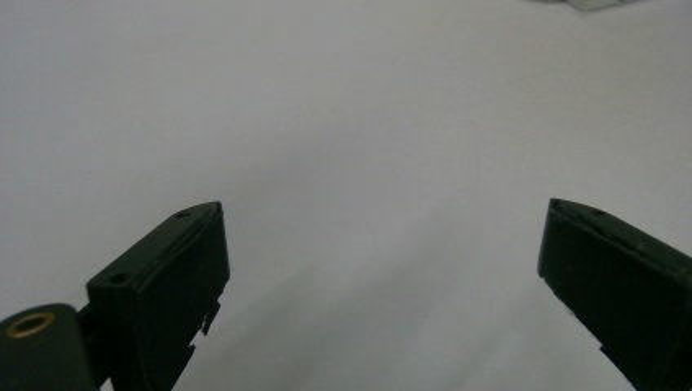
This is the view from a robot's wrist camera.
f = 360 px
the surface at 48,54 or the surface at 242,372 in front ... the surface at 242,372
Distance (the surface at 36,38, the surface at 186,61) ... 4 inches
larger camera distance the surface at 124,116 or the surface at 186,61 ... the surface at 186,61
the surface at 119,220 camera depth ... 6 inches
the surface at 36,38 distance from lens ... 9 inches
